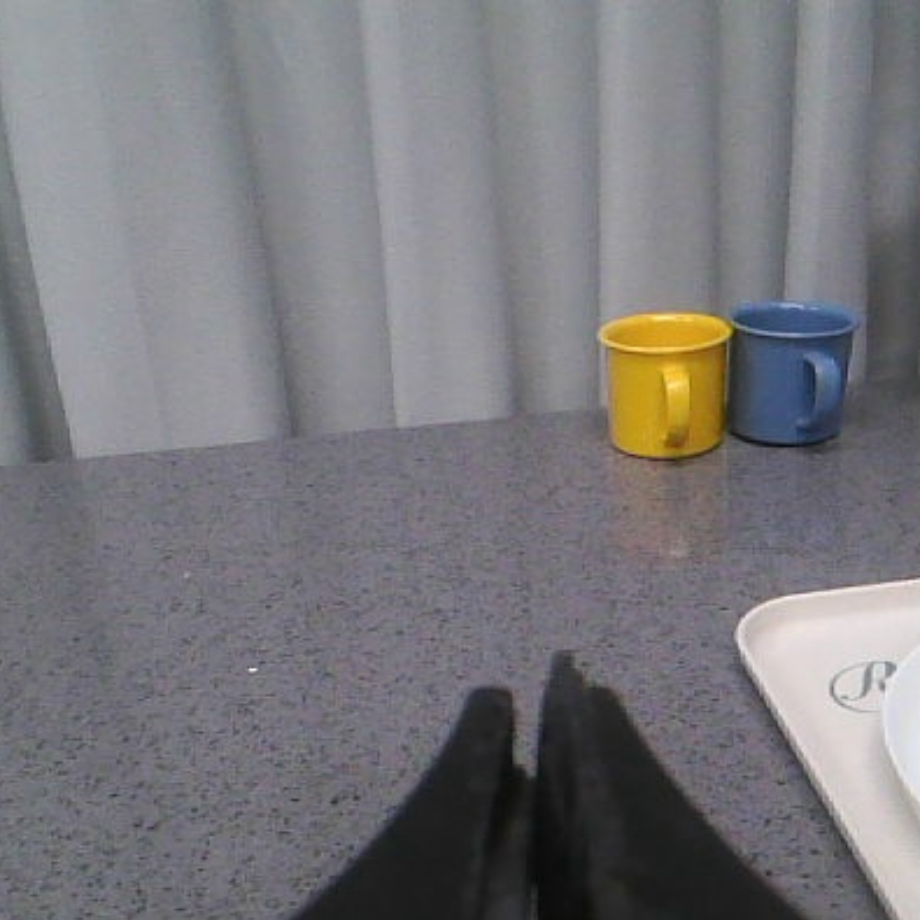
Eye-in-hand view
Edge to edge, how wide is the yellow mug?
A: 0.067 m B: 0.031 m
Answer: A: 0.067 m
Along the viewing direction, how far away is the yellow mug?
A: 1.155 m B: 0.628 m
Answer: B: 0.628 m
